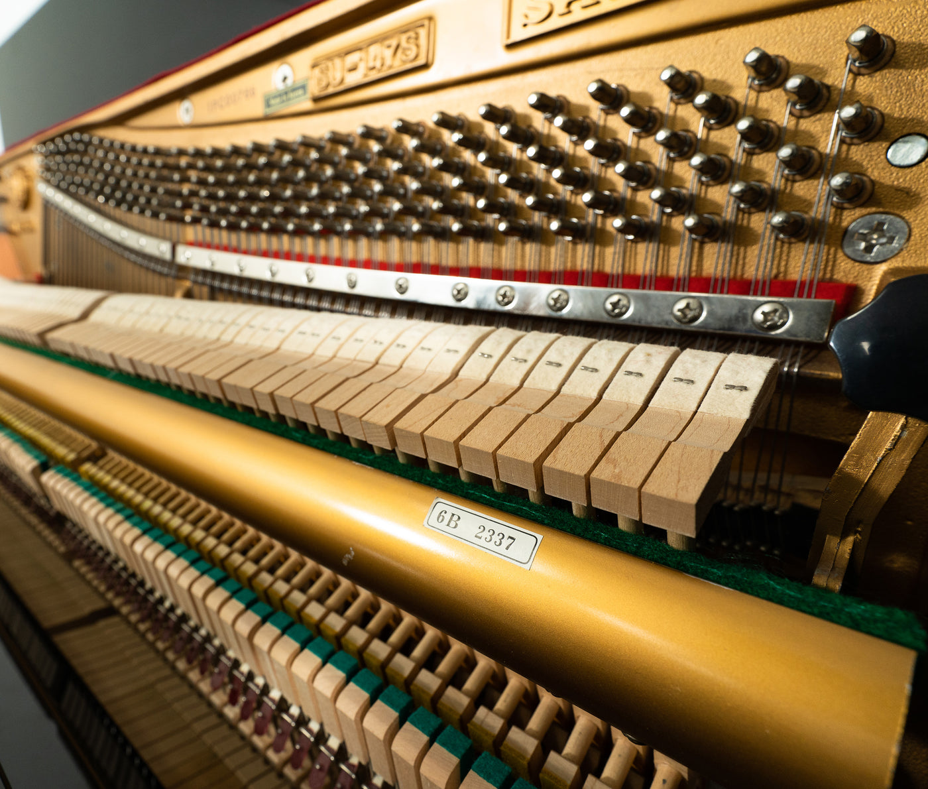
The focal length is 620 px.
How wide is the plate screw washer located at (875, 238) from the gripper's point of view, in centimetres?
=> 1.8 centimetres
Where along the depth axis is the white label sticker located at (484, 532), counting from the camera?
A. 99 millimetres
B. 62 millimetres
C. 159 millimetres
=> C
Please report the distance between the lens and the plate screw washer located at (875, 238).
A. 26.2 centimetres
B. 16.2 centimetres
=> B
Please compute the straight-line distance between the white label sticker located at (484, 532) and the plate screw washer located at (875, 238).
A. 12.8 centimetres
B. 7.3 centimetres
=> A
